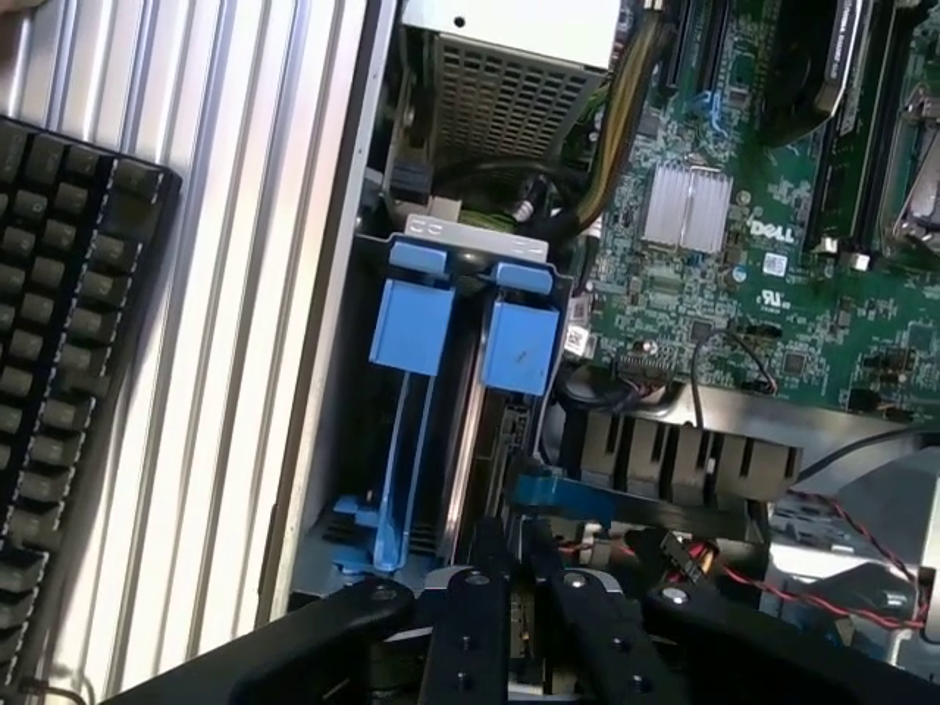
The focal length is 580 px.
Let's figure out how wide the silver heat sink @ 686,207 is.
roughly 4.5 centimetres
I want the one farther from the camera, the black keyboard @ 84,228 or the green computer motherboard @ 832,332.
the green computer motherboard
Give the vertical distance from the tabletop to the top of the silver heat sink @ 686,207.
roughly 3.9 centimetres
